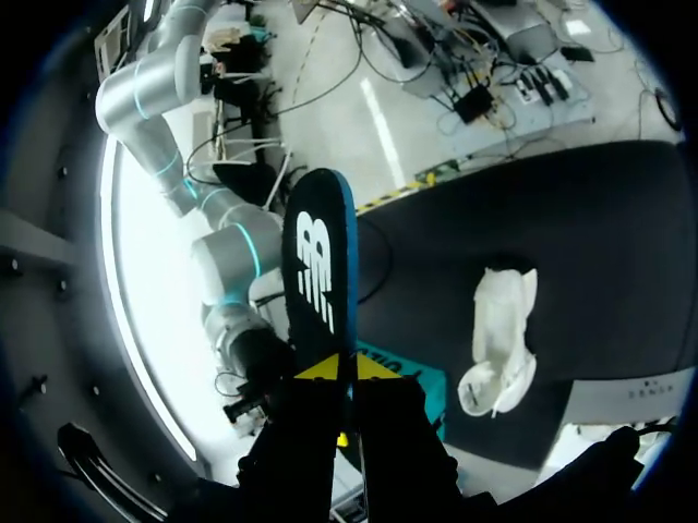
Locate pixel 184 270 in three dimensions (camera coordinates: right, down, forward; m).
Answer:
(-2.096, 0.033, 2.357)

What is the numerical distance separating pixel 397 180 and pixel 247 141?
224.8 centimetres

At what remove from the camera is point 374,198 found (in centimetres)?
156.6

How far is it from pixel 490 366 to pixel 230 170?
2.28 metres

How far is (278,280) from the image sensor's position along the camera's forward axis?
10.135 ft

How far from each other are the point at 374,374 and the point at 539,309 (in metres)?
0.35

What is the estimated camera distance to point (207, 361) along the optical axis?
94.98 inches

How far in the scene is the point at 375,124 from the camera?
1.33 meters

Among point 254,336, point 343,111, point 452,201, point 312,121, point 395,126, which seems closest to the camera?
point 254,336

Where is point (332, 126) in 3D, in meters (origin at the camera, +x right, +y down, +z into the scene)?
(-0.163, -1.204, 1.694)

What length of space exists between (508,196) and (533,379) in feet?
1.10

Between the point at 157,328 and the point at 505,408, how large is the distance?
3.33 metres

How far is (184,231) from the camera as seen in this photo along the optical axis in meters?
2.36

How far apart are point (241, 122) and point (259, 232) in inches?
124.36

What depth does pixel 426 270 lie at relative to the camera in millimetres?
456

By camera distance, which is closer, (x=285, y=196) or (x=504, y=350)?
(x=504, y=350)

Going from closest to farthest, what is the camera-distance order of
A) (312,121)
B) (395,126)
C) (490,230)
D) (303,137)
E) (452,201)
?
1. (490,230)
2. (452,201)
3. (395,126)
4. (312,121)
5. (303,137)

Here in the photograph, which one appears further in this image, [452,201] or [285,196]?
[285,196]

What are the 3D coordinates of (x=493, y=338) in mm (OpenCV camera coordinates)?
(206, 102, 278)

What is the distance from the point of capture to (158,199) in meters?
2.15

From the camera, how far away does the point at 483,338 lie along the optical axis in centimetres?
28.7

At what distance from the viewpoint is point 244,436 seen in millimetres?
2547

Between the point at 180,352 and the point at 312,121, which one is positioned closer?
the point at 312,121
